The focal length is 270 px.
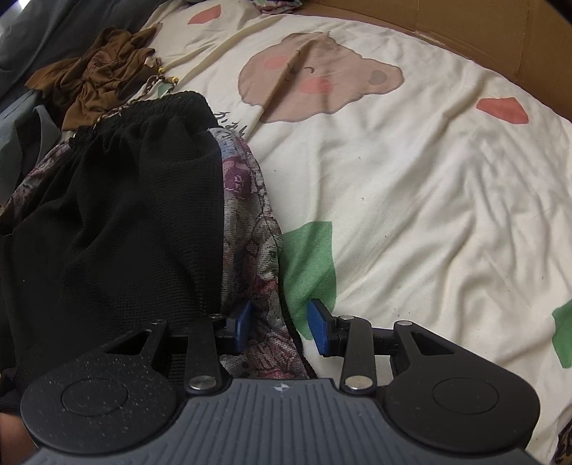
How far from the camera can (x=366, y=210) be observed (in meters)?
0.179

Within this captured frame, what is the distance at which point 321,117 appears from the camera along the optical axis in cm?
22.6

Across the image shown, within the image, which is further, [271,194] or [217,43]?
[217,43]

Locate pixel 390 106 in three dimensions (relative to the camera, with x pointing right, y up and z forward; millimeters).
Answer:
(102, 131, 220)

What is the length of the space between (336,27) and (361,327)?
0.437 metres

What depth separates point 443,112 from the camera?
0.202 meters

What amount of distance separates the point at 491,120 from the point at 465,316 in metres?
0.210

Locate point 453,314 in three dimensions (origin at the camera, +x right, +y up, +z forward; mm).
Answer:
(104, -45, 135)

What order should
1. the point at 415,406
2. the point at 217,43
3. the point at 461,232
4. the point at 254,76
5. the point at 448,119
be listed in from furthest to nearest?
the point at 217,43, the point at 254,76, the point at 448,119, the point at 461,232, the point at 415,406

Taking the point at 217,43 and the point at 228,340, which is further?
the point at 217,43

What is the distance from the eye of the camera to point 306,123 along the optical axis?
226 millimetres

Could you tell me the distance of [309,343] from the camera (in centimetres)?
13.4

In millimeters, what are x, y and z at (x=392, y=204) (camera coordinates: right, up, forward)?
(76, 26, 176)

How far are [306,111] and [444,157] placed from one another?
5.27 inches

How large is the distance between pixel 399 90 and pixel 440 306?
0.219m

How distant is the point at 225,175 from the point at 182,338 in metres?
0.090

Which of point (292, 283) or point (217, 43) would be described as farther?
point (217, 43)

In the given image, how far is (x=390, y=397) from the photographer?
4.9 centimetres

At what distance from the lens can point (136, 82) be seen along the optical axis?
1.168 feet

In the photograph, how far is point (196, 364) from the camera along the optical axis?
63mm

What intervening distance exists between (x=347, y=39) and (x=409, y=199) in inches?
11.16

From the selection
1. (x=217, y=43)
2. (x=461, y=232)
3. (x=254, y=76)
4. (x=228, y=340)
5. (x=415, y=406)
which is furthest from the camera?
(x=217, y=43)

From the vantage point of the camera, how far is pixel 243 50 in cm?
33.0
